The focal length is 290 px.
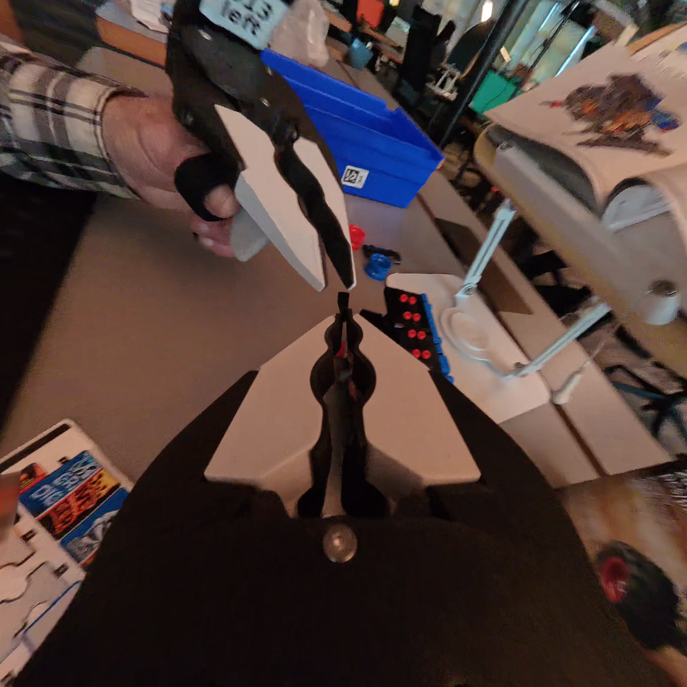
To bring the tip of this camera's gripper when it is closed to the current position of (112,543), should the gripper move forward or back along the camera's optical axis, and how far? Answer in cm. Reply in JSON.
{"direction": "back", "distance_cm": 10.0}

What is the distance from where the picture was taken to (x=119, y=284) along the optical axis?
240 mm

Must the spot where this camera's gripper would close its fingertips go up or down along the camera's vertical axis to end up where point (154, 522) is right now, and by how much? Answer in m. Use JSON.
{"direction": "down", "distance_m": 0.049}

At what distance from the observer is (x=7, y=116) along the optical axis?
0.198m

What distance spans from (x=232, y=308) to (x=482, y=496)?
25.5 centimetres

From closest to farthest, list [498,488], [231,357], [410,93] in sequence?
[498,488], [231,357], [410,93]

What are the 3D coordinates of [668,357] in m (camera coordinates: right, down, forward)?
(0.208, 0.009, 0.185)

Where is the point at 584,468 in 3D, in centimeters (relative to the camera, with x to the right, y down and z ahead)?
(26.9, 13.9, 32.1)

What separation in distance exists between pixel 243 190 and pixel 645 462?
0.544 m

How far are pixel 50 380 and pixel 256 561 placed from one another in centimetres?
21.9

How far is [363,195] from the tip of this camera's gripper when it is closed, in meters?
0.438

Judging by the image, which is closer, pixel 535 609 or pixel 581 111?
pixel 535 609

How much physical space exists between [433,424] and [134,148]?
243 mm

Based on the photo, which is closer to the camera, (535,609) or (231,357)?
(535,609)

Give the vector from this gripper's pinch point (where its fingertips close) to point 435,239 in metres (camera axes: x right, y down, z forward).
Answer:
(0.168, -0.175, 0.376)

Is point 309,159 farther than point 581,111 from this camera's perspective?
No

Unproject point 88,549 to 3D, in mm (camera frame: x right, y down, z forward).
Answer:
(-129, 104, 146)

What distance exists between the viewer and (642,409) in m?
1.841

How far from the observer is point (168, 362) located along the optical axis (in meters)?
0.218

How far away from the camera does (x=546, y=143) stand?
9.20 inches

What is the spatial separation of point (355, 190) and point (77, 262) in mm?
407

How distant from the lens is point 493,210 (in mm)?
2286

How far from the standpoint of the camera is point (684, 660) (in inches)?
6.66

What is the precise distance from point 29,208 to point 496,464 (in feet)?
1.158

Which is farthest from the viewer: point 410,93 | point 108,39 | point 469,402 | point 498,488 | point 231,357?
point 410,93

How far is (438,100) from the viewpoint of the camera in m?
2.132

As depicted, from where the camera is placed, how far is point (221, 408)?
8.0 cm
